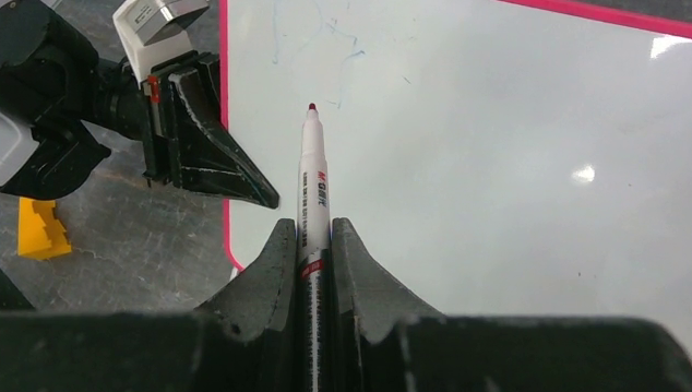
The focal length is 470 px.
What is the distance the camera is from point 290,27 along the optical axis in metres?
0.290

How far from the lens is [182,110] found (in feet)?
1.105

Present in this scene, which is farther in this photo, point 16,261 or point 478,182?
point 16,261

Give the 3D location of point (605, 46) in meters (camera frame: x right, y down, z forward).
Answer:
(0.125, -0.073, 0.230)

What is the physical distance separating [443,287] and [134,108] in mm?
267

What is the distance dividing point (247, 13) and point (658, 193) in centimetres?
26.0

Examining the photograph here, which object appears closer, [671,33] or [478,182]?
[671,33]

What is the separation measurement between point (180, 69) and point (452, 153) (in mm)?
204

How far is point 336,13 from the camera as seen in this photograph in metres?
0.275

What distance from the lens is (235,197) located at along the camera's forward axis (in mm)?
367

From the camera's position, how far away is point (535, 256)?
0.297m

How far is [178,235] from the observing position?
0.475 meters

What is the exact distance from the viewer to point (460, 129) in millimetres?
279

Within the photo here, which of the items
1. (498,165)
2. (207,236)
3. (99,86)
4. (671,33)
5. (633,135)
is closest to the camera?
(671,33)

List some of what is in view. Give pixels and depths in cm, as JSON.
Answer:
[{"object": "white-barrelled marker", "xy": [311, 173], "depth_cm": 15.4}]

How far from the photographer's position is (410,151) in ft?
0.976

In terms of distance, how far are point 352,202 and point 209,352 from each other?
0.292 m

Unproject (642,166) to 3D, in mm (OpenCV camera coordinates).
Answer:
(152, -15, 249)
